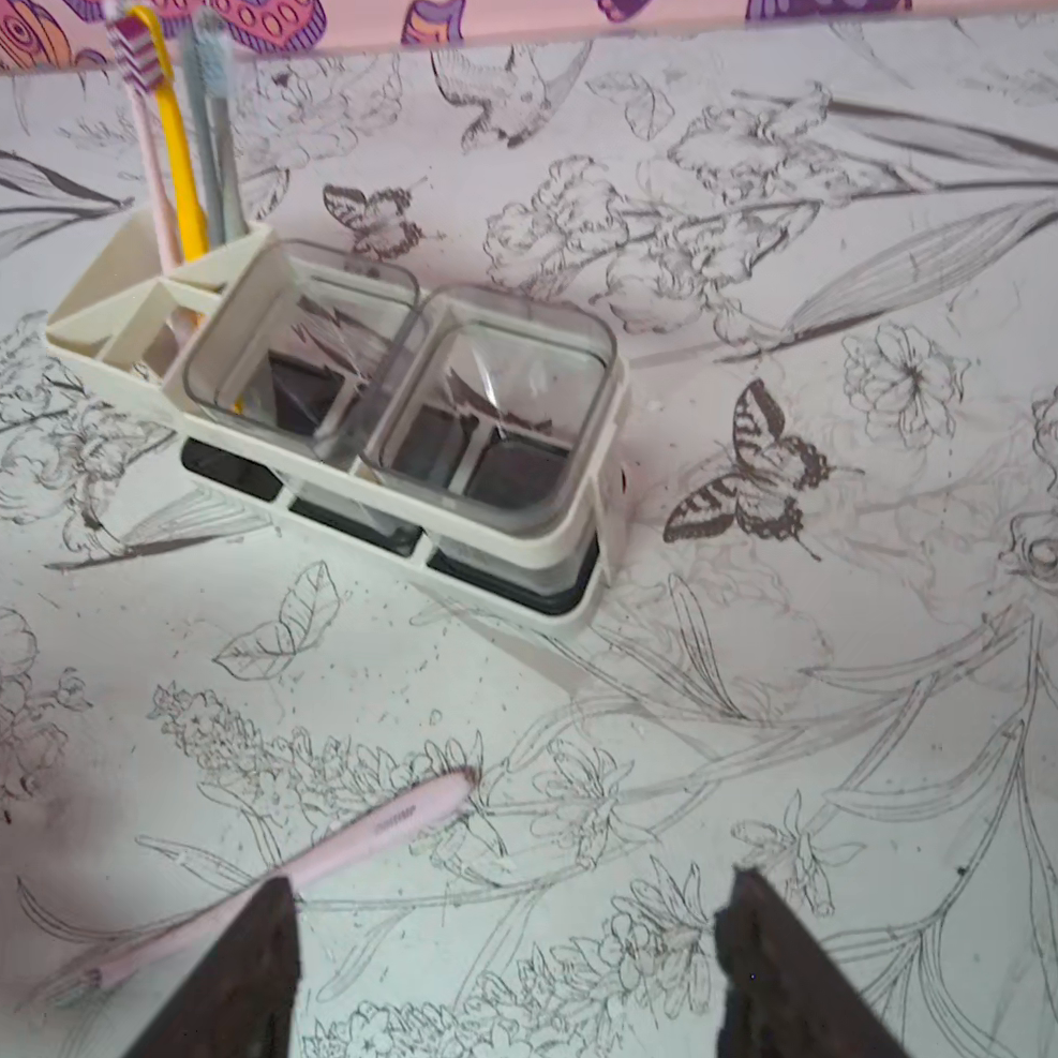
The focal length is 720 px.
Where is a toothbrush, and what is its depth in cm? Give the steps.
Pixel: (430, 803)
Edges: (47, 996), (477, 781)
Apparent size = √((477 − 47)² + (996 − 781)²) = 481 px
True size ≈ 19.4 cm
Depth = focal length × true size / apparent size = 720 × 19.4 / 481 = 29.0 cm
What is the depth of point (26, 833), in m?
0.33
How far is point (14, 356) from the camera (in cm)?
44.9
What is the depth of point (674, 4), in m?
0.49
